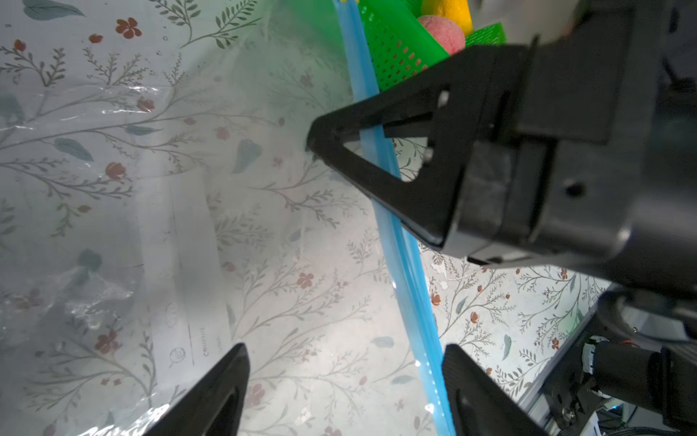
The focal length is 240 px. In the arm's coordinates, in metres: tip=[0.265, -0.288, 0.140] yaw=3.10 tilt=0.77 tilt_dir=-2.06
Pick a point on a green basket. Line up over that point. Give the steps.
Green basket: at (405, 50)
Where the gripper would land: (292, 312)
Offset right in the picture: about 0.063 m
Offset up in the picture: about 0.189 m
Picture right, in the arm's axes = (cos(yaw), sin(yaw)) = (cos(3.10), sin(3.10)) = (-0.999, 0.042)
Picture up, in the arm's axes = (-sin(yaw), cos(yaw)) = (-0.042, -0.999)
Move = offset right * picture right + offset up * picture up = 0.063 * (-0.999, 0.042) + 0.189 * (-0.042, -0.999) = (-0.071, -0.186) m
Target = tip + move = (0.265, -0.288) + (-0.071, -0.186) = (0.194, -0.474) m
Distance to move = sqrt((-0.071)^2 + (-0.186)^2) = 0.199 m
Lined up before moving (within 0.02 m)? 0.199 >= 0.02, so no
